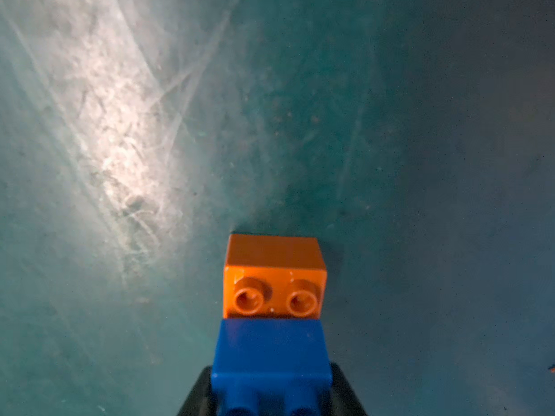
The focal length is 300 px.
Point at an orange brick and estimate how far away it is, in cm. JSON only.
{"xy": [275, 276], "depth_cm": 9.2}
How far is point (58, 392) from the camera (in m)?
0.139
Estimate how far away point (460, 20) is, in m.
0.082
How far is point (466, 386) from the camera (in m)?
0.143
